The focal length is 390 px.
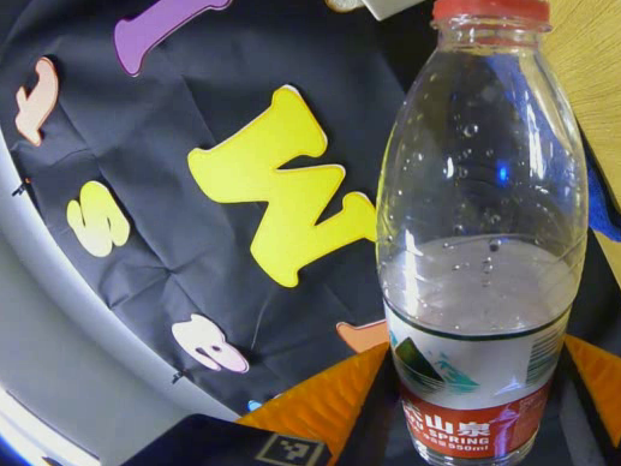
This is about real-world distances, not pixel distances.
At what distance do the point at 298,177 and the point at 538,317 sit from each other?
0.586 meters

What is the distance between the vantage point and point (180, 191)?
76.8 centimetres

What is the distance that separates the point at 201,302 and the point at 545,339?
0.845 meters

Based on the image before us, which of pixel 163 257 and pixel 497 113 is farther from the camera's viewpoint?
pixel 163 257

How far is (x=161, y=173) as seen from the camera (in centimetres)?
77.8

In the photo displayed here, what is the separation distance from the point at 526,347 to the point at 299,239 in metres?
0.610

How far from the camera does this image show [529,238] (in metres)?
0.078

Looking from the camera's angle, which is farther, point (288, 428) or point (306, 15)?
point (306, 15)

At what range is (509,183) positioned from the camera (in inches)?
2.98

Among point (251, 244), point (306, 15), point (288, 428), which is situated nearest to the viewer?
point (288, 428)

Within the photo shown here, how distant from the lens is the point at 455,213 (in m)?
0.083

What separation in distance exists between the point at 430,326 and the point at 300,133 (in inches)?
22.37

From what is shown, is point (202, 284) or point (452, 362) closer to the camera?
point (452, 362)

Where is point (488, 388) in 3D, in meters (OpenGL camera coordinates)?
(0.046, -0.053, -0.095)

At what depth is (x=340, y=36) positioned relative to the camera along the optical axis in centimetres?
54.5

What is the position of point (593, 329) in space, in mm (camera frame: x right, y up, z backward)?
(527, -244, -586)

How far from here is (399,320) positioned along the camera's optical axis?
10.4 cm

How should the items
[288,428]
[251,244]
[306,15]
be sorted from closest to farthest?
1. [288,428]
2. [306,15]
3. [251,244]

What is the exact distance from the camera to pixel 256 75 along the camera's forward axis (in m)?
0.619

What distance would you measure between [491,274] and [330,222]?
22.69 inches

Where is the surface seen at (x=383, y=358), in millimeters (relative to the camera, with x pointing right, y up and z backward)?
(23, -51, -132)

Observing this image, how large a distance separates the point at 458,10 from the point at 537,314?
0.299ft

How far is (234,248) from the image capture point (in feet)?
2.494
